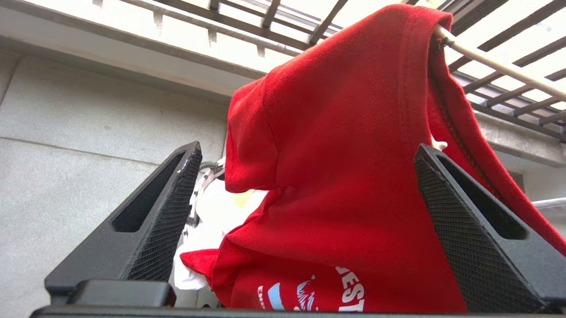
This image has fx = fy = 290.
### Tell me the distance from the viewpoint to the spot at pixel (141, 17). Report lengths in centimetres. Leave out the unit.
61.7

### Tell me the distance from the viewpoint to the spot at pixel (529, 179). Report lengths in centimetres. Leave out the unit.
134.0

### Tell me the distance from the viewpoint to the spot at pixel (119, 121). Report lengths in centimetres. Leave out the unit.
79.8

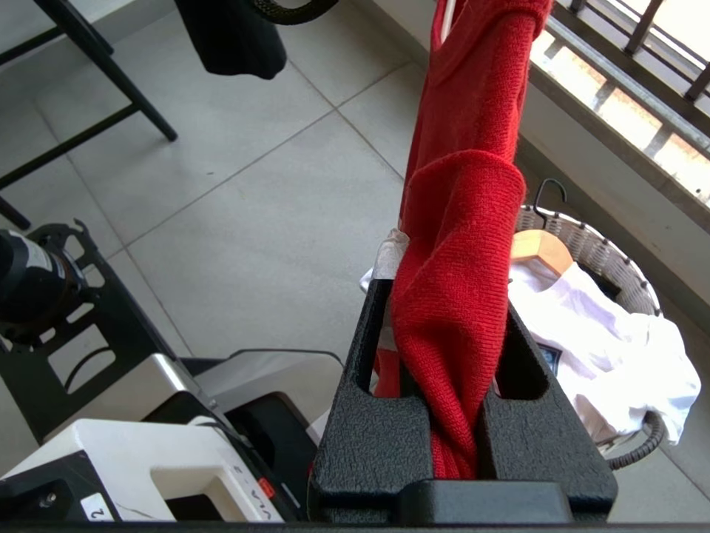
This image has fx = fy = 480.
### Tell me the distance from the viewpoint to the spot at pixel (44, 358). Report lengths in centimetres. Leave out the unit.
53.9

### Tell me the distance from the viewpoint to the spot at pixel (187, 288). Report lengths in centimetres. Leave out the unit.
106.7

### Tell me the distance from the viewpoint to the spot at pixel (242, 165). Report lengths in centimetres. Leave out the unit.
116.1

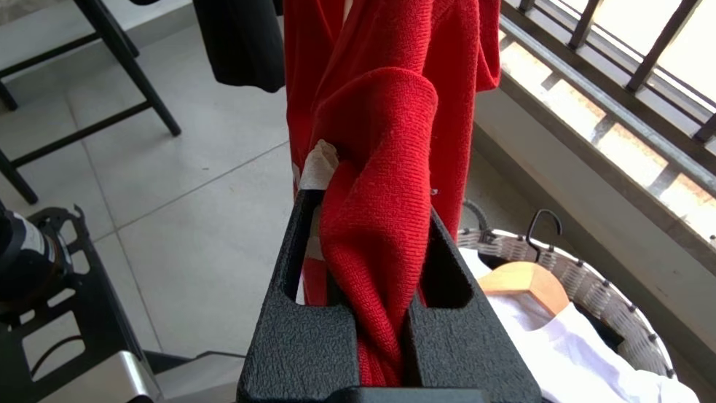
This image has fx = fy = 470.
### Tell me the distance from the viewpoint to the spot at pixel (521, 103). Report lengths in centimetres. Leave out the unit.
84.5

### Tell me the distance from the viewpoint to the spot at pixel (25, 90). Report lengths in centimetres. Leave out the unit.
134.7

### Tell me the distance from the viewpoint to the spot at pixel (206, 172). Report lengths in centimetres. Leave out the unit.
114.8

